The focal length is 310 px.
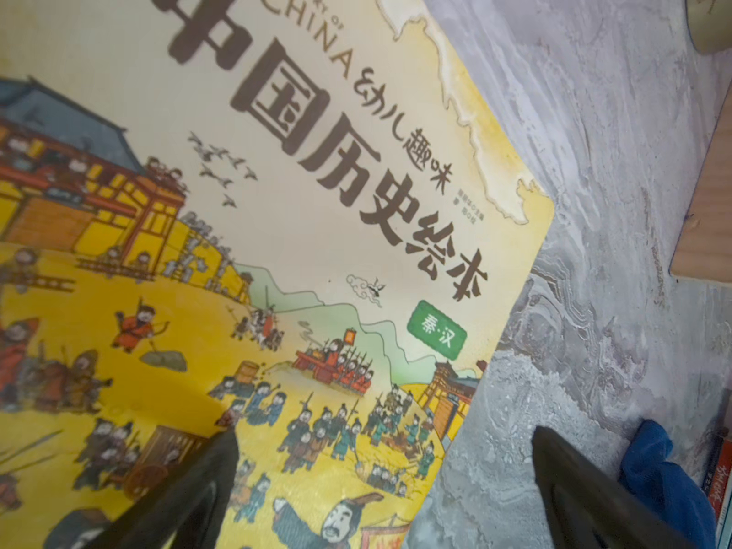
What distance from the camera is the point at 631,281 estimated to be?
22.3 centimetres

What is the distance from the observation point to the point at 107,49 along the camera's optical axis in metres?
0.077

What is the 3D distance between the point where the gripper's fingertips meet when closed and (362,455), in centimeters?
4.0

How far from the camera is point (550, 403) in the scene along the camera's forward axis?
0.640 feet

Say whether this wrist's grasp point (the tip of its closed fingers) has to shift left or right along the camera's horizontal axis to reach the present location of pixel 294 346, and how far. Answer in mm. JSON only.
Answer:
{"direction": "left", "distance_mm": 31}

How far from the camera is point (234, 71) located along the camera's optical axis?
0.089 m

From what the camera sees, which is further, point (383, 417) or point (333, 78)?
point (383, 417)

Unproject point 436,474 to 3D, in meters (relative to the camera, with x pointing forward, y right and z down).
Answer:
(0.152, 0.035, 0.093)

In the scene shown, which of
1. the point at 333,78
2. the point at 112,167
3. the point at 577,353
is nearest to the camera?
the point at 112,167

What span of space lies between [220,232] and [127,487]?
0.073m

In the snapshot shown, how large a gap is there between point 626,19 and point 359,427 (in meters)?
0.257

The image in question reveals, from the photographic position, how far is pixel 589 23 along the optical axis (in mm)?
156

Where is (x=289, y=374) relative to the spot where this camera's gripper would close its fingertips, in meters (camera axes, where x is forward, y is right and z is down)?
(0.014, -0.032, -0.017)

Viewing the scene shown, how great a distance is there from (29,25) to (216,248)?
58 millimetres

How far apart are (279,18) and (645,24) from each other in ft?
0.762

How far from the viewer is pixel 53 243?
7.8cm

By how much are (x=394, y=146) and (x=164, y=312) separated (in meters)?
0.090

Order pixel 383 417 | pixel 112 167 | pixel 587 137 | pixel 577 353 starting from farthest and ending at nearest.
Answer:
pixel 577 353, pixel 587 137, pixel 383 417, pixel 112 167

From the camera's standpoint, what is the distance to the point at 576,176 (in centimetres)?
17.1

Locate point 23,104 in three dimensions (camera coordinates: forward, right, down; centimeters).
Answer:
(7.2, -7.5, -3.5)

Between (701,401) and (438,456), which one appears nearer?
(438,456)

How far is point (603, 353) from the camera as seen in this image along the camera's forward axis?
22.0 centimetres

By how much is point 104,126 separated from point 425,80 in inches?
3.97

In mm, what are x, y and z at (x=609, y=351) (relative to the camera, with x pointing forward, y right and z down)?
(223, 185, 55)

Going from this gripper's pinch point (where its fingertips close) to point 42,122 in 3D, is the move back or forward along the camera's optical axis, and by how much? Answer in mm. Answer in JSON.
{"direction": "back", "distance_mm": 22}

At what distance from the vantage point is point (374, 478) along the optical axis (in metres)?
0.134

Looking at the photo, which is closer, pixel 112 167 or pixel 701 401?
pixel 112 167
